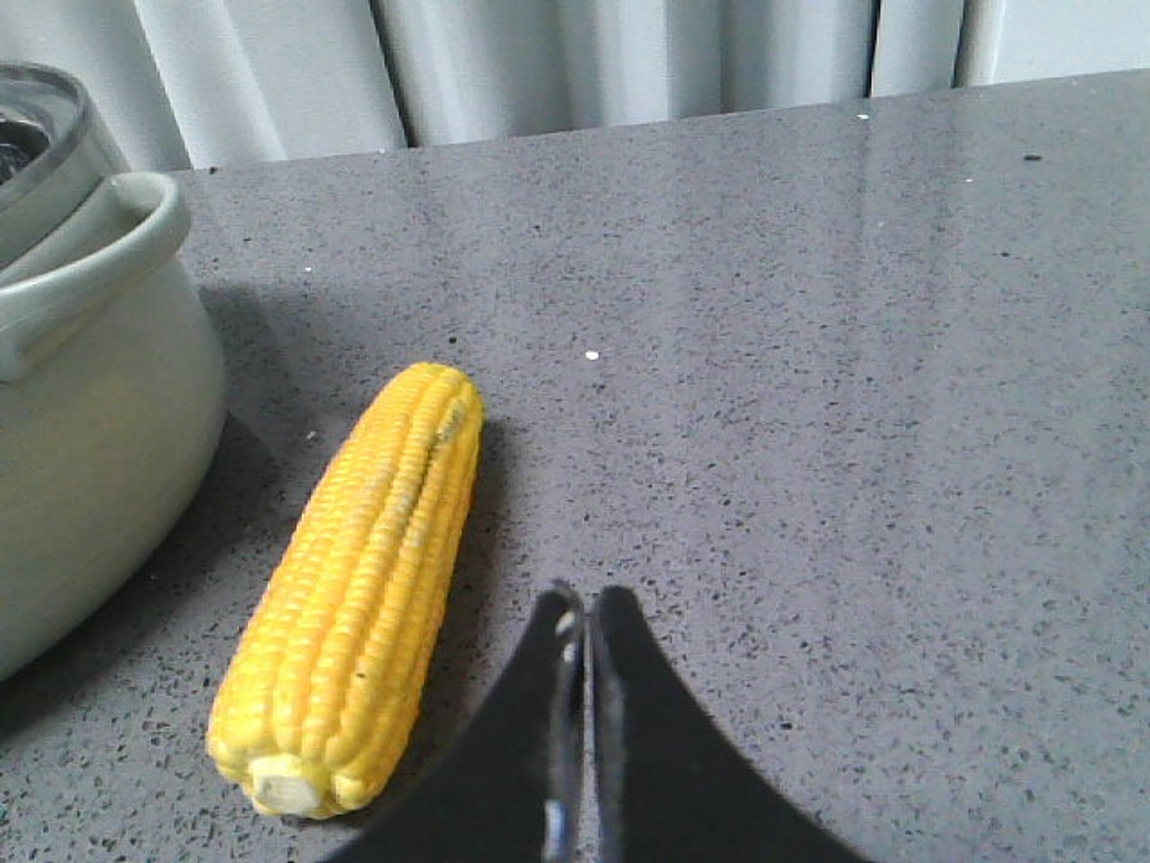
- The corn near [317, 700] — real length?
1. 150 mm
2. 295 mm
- 1
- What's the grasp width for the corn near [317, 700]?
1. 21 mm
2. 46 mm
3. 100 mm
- 2
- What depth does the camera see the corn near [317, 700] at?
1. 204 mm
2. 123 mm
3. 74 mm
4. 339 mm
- 1
